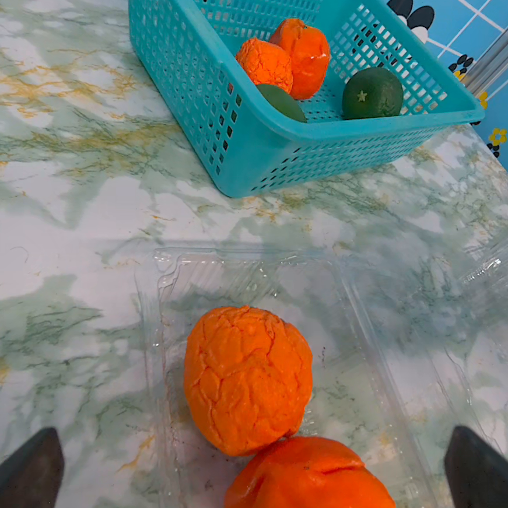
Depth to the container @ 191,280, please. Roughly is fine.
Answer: About 27 centimeters
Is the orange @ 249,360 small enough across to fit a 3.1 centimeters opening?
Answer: Nope
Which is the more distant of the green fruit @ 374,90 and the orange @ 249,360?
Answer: The green fruit
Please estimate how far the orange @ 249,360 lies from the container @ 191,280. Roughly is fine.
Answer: About 9 centimeters
